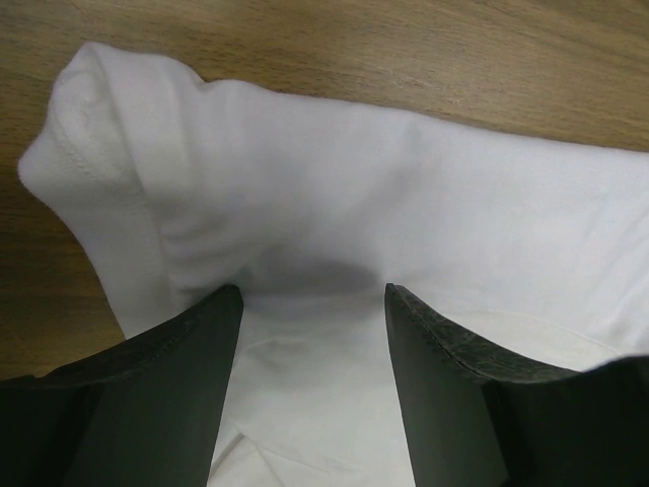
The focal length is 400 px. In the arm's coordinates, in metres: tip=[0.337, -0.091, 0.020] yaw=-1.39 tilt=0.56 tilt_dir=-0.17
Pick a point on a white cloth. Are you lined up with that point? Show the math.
White cloth: at (193, 187)
Spot straight below the gripper: (309, 286)
Error right in the picture: about -0.038 m
Error up in the picture: about 0.042 m
Picture right, in the arm's axes = (cos(yaw), sin(yaw)) = (cos(-1.39), sin(-1.39)) = (0.180, -0.984)
Picture up, in the arm's axes = (-sin(yaw), cos(yaw)) = (0.984, 0.180)
Move = error right * picture right + error up * picture up = -0.038 * (0.180, -0.984) + 0.042 * (0.984, 0.180) = (0.034, 0.045) m
New position = tip + move = (0.337, -0.091) + (0.034, 0.045) = (0.371, -0.046) m
Distance to move = sqrt(0.034^2 + 0.045^2) = 0.056 m
Lined up (within 0.02 m)? 0.056 >= 0.02, so no
